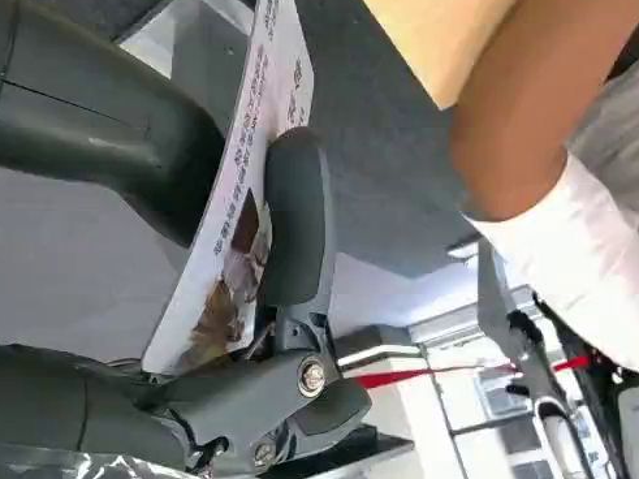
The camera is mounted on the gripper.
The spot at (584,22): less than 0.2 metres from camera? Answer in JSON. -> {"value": false}
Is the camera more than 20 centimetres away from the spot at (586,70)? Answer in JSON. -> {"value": true}
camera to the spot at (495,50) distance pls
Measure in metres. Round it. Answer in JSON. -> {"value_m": 0.44}
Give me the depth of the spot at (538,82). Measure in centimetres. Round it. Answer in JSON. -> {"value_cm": 43}
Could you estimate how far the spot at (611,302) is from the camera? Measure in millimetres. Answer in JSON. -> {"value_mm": 621}
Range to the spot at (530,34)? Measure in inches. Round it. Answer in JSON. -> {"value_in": 16}
